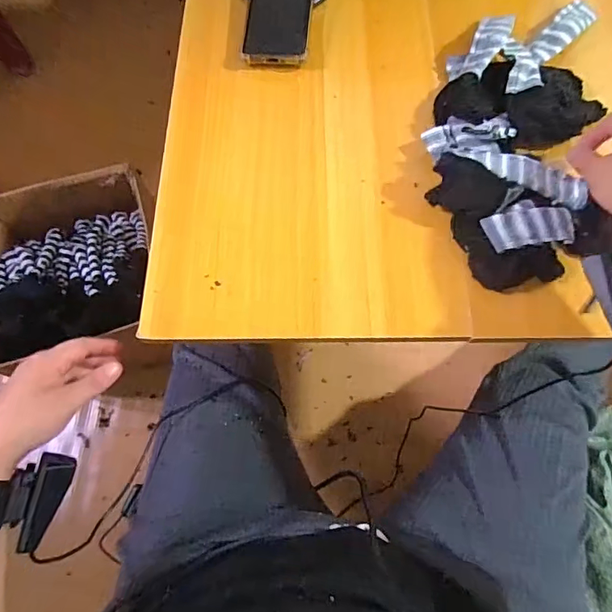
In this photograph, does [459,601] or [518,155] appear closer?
[459,601]

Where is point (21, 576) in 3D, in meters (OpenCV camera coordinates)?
(-0.448, 0.425, 0.749)

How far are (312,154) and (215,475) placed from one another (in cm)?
35.2

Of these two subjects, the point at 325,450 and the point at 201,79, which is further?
the point at 325,450

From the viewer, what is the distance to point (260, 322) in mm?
430

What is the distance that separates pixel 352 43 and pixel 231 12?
0.152 m

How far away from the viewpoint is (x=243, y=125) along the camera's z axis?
0.499 metres

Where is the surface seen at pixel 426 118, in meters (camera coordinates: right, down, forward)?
(0.127, -0.198, 0.498)

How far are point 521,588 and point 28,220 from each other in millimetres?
849

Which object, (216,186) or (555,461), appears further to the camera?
(555,461)

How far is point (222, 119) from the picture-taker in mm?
499

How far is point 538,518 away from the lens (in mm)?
485

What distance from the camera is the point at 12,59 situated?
1.074m

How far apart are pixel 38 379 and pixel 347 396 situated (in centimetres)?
58.9

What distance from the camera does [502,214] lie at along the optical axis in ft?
1.395

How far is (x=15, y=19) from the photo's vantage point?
1.137 m

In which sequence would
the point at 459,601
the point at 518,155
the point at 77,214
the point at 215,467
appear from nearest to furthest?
the point at 459,601, the point at 518,155, the point at 215,467, the point at 77,214

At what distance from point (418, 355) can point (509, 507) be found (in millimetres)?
407

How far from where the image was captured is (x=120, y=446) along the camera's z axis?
87.2 centimetres

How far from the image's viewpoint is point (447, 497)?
1.695 ft

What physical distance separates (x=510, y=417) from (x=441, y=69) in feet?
1.351

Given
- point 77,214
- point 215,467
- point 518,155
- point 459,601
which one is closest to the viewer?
point 459,601

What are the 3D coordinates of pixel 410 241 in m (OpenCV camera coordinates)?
(0.099, -0.061, 0.451)
